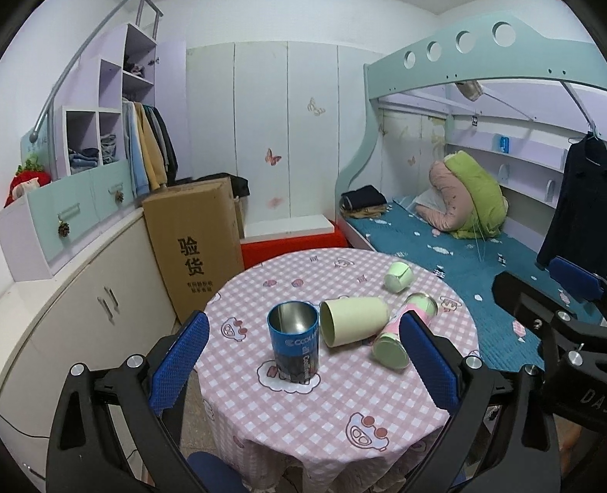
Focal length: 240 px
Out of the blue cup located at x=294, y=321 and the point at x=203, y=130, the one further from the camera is the point at x=203, y=130.
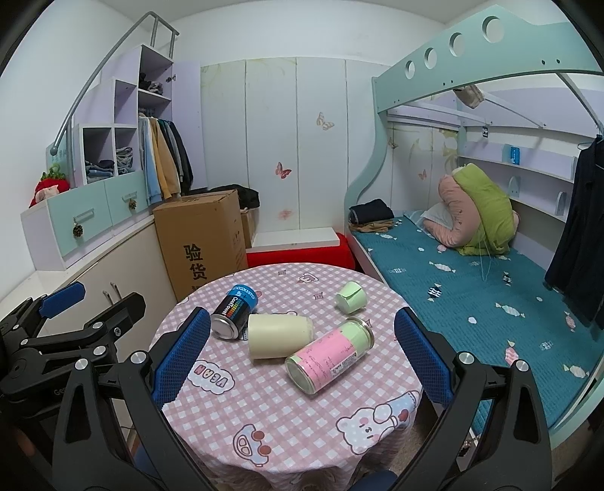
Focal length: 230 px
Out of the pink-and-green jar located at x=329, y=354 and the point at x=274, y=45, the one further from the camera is the point at x=274, y=45.
